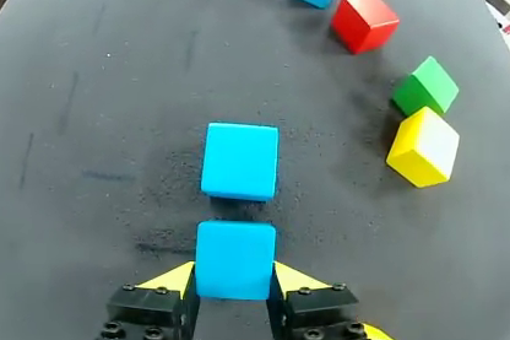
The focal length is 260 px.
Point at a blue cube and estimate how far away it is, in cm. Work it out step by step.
Position in the image: (240, 152)
Edge pixels: (237, 198), (243, 124)
Apparent size = sqrt((243 - 237)^2 + (198 - 124)^2) = 74 px
Physical size ≈ 3.2 cm
Depth = focal length * physical size / apparent size = 260 * 3.2 / 74 = 11.2 cm
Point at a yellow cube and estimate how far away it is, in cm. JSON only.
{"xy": [423, 150], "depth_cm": 10.5}
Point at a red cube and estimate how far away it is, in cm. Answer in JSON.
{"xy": [363, 23], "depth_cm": 12.6}
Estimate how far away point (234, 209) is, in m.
0.133
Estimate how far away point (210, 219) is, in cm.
13.2
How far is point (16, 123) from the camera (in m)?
0.150
